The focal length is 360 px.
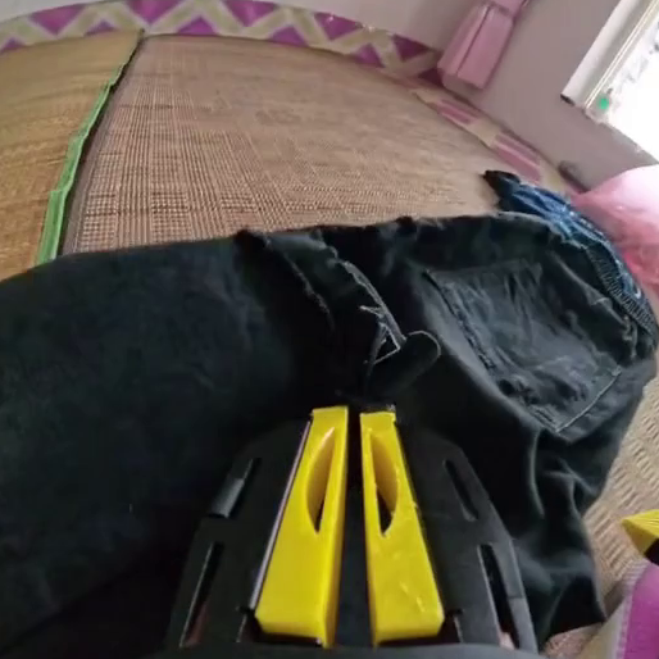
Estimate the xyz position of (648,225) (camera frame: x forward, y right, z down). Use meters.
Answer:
(0.891, 1.017, -0.407)

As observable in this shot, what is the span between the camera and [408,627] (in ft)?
0.16

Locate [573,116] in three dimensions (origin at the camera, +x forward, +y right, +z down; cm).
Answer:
(164.1, 134.5, -132.3)

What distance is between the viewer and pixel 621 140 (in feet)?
4.72

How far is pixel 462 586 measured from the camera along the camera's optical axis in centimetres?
5.6

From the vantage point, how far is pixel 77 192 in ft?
1.35

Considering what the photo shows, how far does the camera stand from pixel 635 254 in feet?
2.97

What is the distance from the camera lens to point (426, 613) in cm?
5.2

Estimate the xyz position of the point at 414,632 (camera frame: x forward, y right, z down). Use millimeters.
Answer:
(49, 15, 54)

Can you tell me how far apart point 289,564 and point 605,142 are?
2361 mm

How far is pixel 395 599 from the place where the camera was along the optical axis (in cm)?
5.5

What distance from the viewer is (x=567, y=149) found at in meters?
1.70

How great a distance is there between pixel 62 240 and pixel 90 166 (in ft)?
0.65

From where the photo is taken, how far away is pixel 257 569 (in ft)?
0.21
